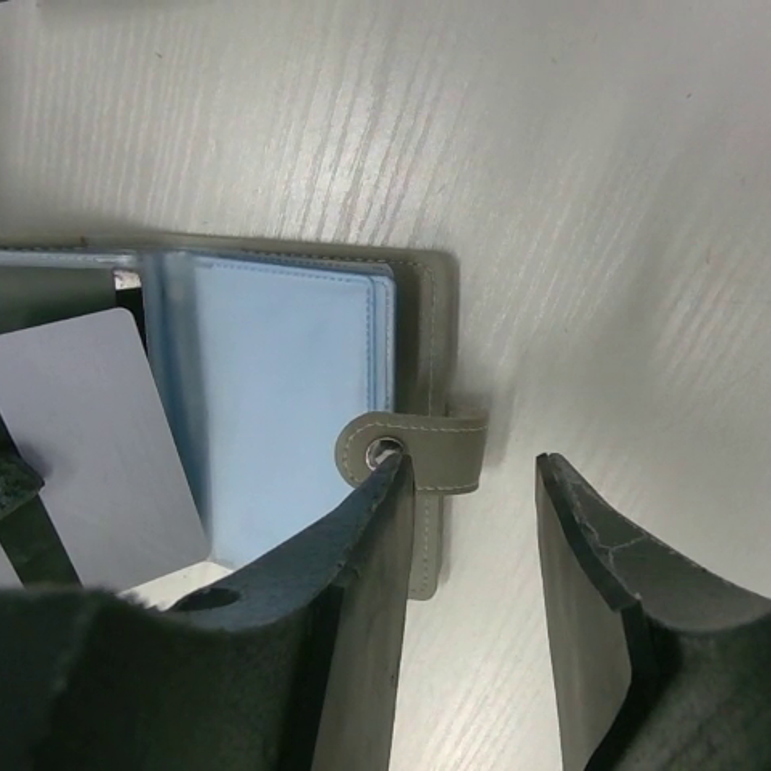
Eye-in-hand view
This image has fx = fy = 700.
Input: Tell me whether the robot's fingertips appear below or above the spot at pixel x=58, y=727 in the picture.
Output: The robot's fingertips appear above the spot at pixel x=58, y=727 in the picture.
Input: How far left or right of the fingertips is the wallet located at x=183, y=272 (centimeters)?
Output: Maybe 7.8 centimeters to the left.
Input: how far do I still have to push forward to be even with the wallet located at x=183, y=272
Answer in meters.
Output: Estimated 0.060 meters.
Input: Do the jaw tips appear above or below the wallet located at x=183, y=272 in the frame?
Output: The jaw tips appear below the wallet located at x=183, y=272 in the frame.
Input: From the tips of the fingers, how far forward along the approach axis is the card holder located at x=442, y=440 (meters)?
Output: Estimated 0.018 meters.
